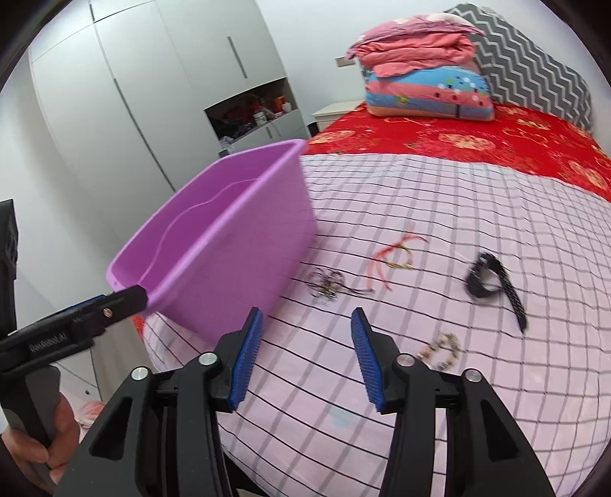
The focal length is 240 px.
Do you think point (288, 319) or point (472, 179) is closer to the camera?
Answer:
Point (288, 319)
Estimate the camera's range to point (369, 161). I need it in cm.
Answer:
64.4 centimeters
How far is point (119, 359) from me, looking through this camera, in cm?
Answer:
109.1 centimeters
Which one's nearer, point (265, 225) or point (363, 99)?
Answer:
Point (265, 225)
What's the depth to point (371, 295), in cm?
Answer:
33.9 centimeters
